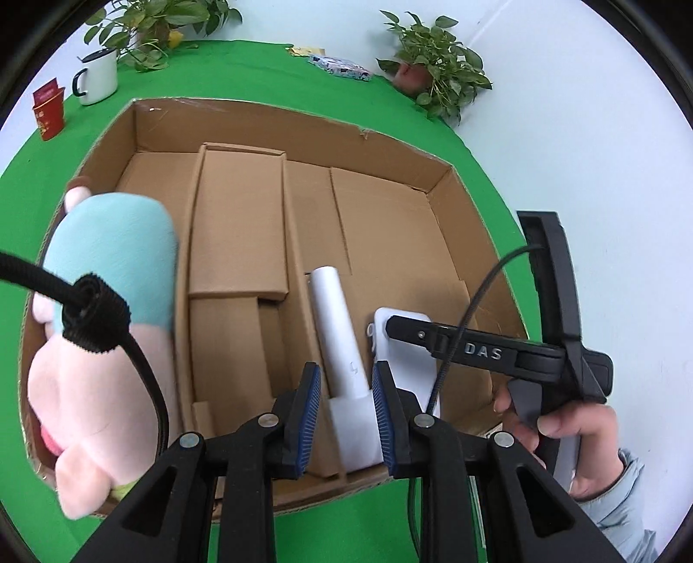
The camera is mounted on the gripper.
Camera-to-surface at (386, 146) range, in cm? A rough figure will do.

30 centimeters.

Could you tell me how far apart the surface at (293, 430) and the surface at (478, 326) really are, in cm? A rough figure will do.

30 centimeters.

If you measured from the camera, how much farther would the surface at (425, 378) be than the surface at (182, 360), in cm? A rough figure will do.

11 centimeters.

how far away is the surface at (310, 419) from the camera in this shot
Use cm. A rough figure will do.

9 centimeters.

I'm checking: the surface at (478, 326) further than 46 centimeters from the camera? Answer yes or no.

No.

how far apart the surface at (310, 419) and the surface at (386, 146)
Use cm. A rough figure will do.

33 centimeters.

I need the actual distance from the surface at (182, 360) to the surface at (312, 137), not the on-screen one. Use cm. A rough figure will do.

28 centimeters.

